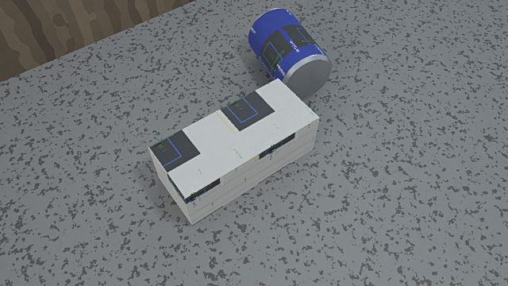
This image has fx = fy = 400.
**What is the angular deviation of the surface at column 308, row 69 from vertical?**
0 degrees

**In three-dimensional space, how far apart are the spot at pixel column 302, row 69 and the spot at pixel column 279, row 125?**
4 inches

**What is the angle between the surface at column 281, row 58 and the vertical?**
43 degrees

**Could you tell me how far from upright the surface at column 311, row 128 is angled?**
0 degrees

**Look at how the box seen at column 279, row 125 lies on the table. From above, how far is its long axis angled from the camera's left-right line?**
36 degrees

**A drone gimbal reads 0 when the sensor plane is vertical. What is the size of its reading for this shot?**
54 degrees

